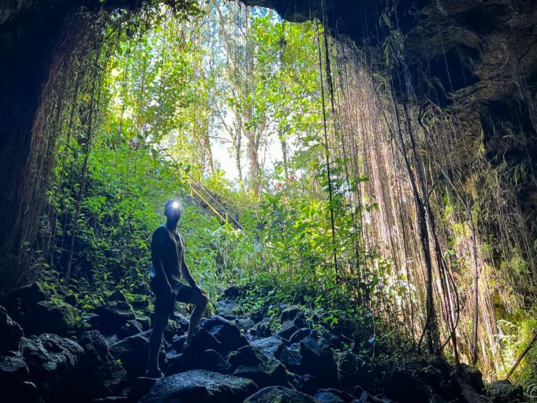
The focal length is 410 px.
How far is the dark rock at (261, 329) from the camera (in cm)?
539.1
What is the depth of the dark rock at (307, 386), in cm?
377.9
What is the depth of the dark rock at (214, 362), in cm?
364.6
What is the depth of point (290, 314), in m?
5.309
